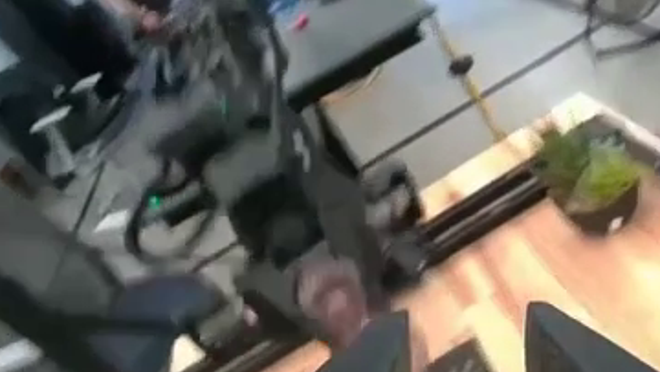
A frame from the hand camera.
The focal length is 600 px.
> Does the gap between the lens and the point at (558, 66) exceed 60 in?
Yep.
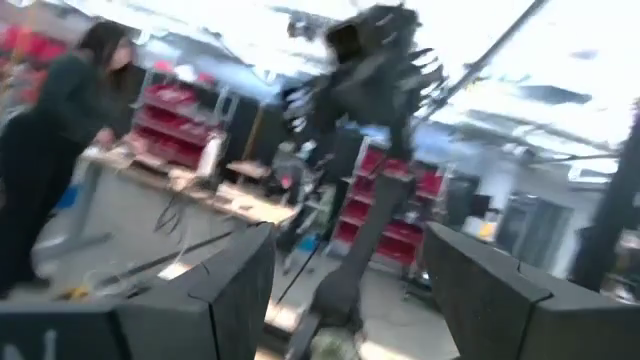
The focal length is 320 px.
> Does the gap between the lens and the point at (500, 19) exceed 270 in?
Nope.
